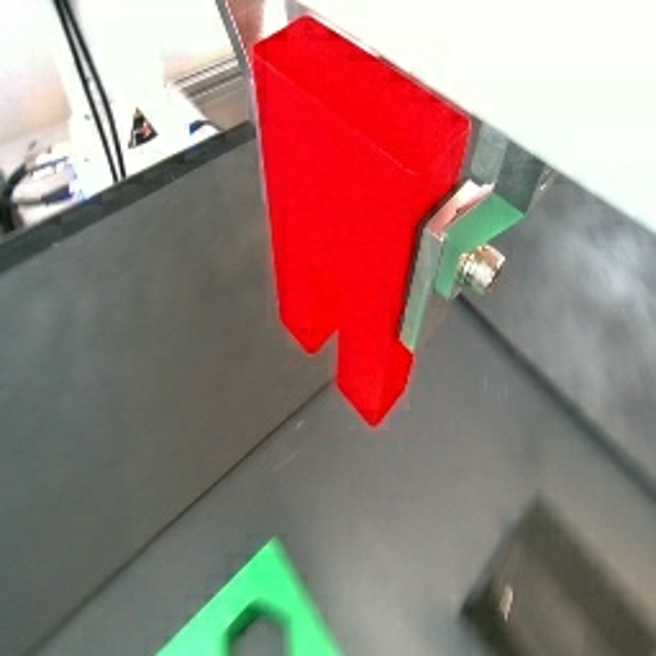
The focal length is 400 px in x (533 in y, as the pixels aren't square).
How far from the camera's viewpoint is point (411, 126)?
10.6 cm

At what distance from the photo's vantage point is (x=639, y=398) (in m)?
0.416

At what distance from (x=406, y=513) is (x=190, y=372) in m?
0.230

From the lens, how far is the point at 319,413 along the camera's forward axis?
1.441 ft

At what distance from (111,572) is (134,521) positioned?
0.121 feet

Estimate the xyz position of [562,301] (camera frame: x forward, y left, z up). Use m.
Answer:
(0.456, -0.277, 0.026)

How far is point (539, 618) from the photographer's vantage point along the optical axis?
0.347 m

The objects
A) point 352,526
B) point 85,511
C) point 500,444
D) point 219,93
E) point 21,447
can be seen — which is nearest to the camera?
point 21,447

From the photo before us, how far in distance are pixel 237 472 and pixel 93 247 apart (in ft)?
0.668

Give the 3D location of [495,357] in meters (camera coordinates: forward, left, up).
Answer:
(0.487, -0.214, -0.024)

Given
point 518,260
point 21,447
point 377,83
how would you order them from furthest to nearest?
1. point 518,260
2. point 21,447
3. point 377,83

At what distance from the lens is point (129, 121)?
18.05 inches

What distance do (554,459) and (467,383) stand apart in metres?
0.106

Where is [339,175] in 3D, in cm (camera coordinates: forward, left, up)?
(11.8, -0.6, 3.4)

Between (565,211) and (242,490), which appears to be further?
(565,211)

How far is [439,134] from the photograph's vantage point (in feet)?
0.344

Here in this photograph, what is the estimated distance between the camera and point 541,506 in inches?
14.40

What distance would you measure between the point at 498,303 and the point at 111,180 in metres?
0.485

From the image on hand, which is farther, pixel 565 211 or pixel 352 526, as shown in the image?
pixel 565 211

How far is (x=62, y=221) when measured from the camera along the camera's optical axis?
323 millimetres

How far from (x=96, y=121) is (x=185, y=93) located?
0.380 metres

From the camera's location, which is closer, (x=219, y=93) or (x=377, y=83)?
(x=377, y=83)

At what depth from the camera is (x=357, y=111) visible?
0.355 feet
